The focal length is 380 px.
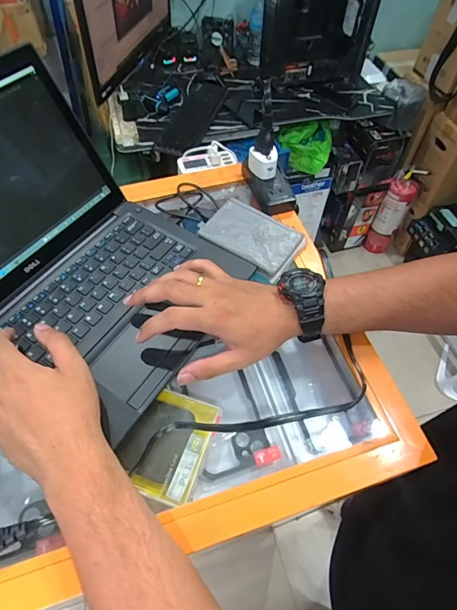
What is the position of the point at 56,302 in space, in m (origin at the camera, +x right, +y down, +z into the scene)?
(-0.191, -0.004, 0.423)

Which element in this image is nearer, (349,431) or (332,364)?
(349,431)

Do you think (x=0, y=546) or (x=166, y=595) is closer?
(x=166, y=595)

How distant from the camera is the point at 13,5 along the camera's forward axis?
1049 millimetres

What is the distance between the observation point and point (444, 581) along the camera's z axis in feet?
0.815

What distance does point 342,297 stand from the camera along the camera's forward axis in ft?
1.249

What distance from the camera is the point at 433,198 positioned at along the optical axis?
1.745m

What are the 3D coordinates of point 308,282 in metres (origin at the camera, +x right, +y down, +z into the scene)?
(0.083, -0.023, 0.385)

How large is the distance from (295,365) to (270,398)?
5.6 centimetres

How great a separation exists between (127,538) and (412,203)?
1.883 m

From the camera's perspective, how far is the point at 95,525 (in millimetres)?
271

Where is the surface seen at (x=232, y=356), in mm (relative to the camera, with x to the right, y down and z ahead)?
(4, 50, 370)

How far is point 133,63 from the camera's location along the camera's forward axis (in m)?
1.165

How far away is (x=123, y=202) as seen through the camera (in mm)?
510

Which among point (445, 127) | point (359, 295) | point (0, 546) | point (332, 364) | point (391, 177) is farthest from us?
point (391, 177)

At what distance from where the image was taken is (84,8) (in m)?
0.868

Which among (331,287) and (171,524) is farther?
(331,287)

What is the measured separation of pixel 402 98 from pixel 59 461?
1.637m

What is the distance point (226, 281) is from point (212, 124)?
1.078m

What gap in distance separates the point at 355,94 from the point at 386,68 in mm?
340

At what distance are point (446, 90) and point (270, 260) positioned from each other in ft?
5.214

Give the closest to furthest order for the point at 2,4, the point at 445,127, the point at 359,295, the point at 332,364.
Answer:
the point at 359,295, the point at 332,364, the point at 2,4, the point at 445,127

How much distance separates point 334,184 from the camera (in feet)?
5.464
